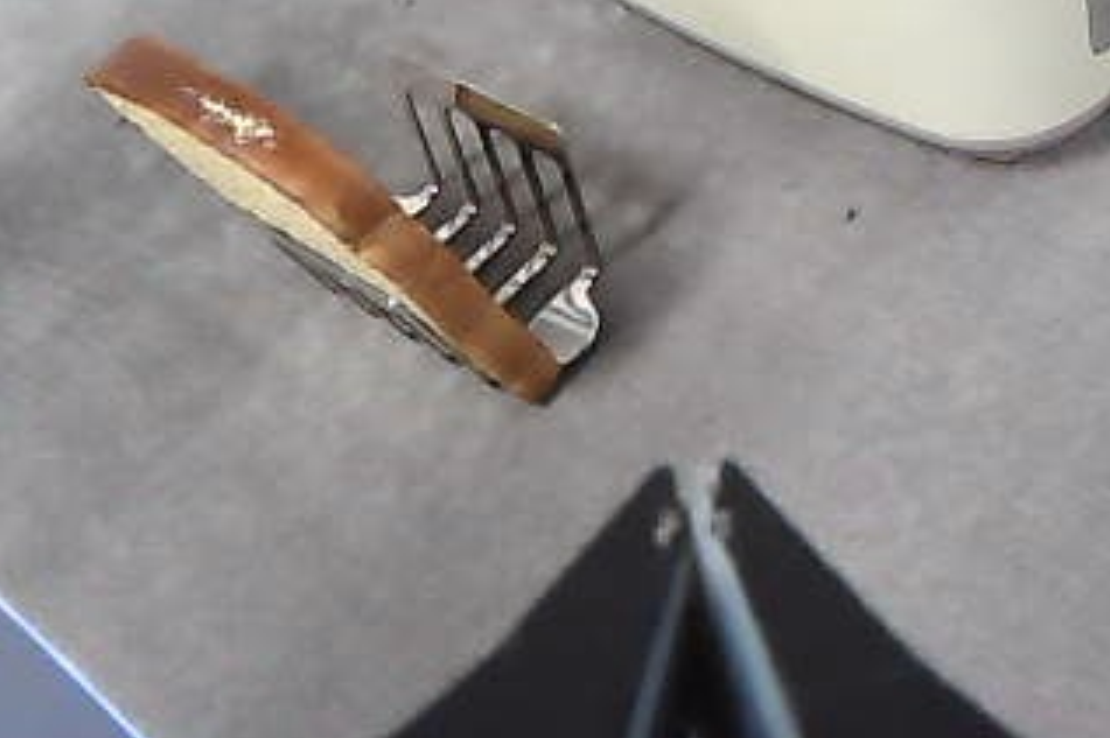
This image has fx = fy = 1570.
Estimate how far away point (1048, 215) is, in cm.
48.4
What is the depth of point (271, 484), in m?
0.496
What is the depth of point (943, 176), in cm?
50.3
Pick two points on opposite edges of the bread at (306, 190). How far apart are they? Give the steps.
True size ≈ 15.8 cm
Edges: (112, 54), (559, 367)
Size in pixels = sqrt((559 - 112)^2 + (367 - 54)^2) = 546 px
